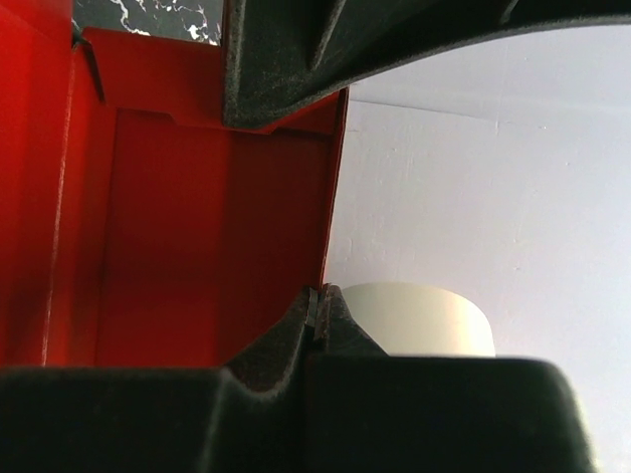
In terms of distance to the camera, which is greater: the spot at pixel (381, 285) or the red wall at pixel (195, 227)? spot at pixel (381, 285)
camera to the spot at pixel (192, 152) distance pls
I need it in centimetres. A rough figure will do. 15
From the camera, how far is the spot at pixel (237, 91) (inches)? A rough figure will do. 5
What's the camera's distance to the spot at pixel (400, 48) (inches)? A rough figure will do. 4
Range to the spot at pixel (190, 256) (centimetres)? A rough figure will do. 15
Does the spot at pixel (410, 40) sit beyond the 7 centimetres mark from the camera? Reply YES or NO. YES.
